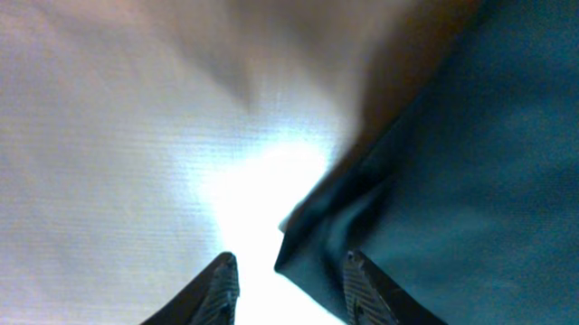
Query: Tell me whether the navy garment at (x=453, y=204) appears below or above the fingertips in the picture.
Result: above
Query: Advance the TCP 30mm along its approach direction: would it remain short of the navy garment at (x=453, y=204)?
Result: yes
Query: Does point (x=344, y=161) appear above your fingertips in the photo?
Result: yes
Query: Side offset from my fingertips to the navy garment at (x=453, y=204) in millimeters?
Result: right by 84
